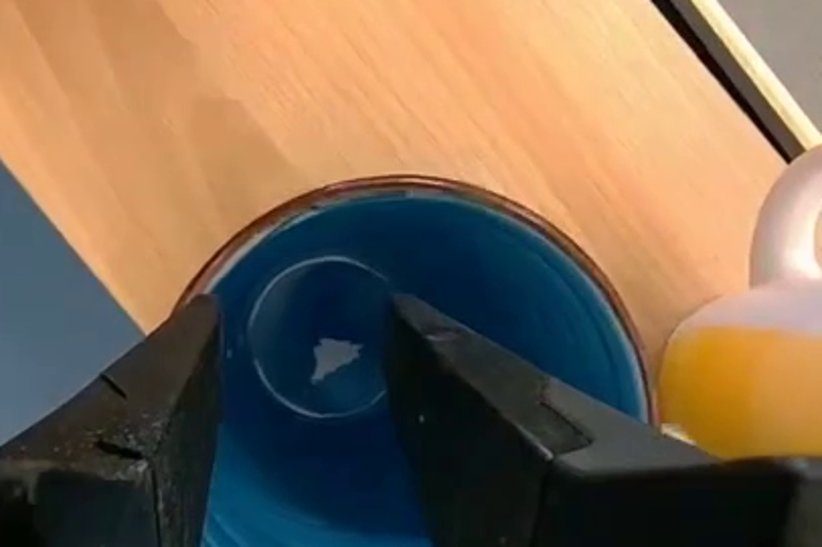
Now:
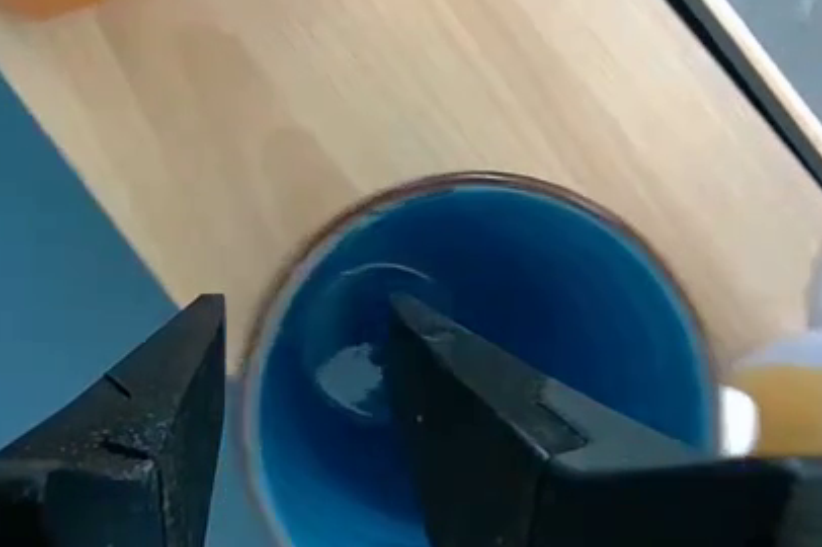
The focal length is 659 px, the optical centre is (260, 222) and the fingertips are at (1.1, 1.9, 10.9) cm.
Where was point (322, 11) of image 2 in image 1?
out of view
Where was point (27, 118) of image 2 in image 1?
out of view
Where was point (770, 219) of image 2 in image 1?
[722, 185]
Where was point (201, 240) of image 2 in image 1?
[126, 216]
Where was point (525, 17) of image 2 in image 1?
out of view
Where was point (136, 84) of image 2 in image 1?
[50, 52]
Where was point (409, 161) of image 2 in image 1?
[346, 134]
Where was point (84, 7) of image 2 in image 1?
out of view
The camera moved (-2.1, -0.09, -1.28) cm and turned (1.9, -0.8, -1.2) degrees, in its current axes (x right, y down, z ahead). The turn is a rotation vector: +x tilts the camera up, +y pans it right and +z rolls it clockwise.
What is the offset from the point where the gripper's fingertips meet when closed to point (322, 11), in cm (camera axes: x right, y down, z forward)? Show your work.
In image 1: out of view, so can't triangulate
Depth ≈ 23.3 cm
Right of the camera = (x − centre x) × depth ÷ focal length = (322 − 260) × 23.3 ÷ 659 = 2.2 cm
Down from the camera = (y − centre y) × depth ÷ focal length = (11 − 222) × 23.3 ÷ 659 = -7.5 cm
From the fingertips = (right, down, depth) − fingertips = (2.2, -7.5, 23.3) − (1.1, 1.9, 10.9) = (1.1, -9.4, 12.4) cm
Between the fingers? no
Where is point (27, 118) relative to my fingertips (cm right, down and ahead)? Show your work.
In image 1: out of view, so can't triangulate
Depth ≈ 29.6 cm
Right of the camera = (x − centre x) × depth ÷ focal length = (27 − 260) × 29.6 ÷ 659 = -10.5 cm
Down from the camera = (y − centre y) × depth ÷ focal length = (118 − 222) × 29.6 ÷ 659 = -4.7 cm
From the fingertips = (right, down, depth) − fingertips = (-10.5, -4.7, 29.6) − (1.1, 1.9, 10.9) = (-11.6, -6.6, 18.7) cm
Between the fingers? no
